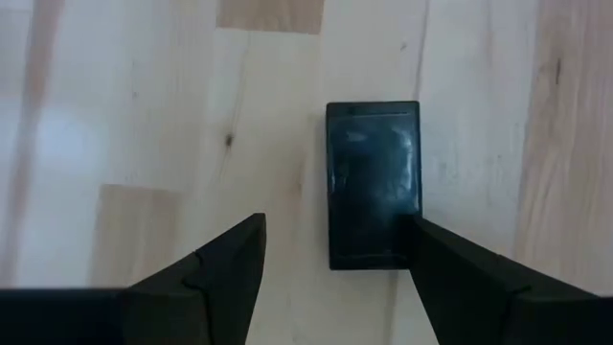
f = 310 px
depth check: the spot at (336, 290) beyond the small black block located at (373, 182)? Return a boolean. True
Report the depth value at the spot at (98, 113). The camera is 5.3 in from the spot at (98, 113).
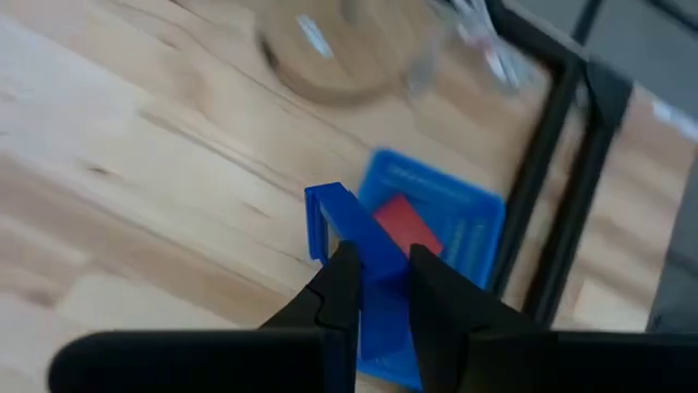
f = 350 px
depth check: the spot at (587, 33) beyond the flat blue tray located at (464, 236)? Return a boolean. True
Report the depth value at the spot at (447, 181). The camera is 10.8 in from the spot at (447, 181).
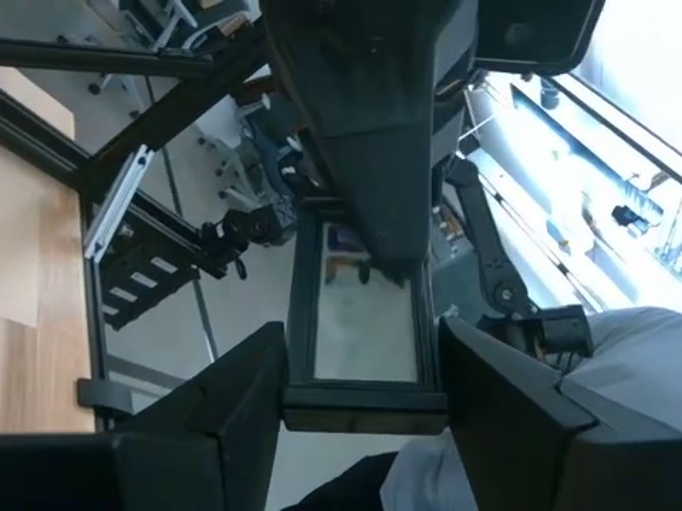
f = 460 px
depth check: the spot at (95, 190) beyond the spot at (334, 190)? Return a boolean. True
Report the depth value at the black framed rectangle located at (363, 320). The camera is 4.1 in from the black framed rectangle located at (363, 320).
